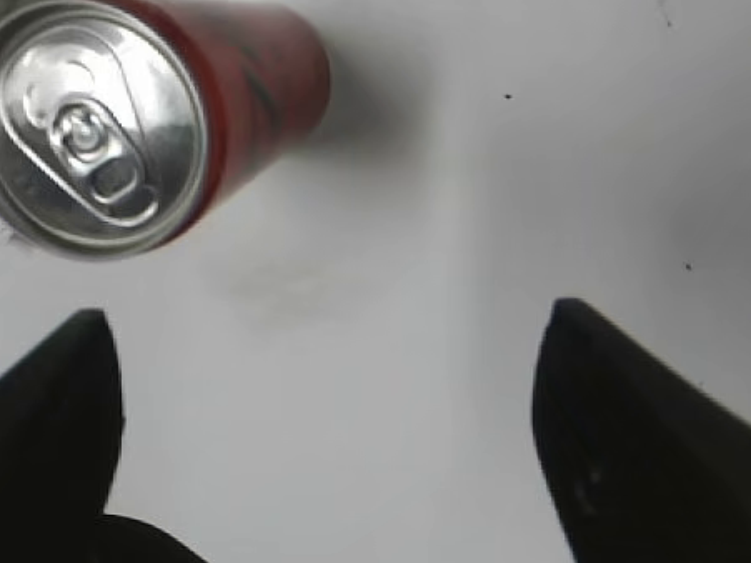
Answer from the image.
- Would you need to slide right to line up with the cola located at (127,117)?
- No.
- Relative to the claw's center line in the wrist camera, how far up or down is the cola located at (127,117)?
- Moving 0.020 m up aligns it.
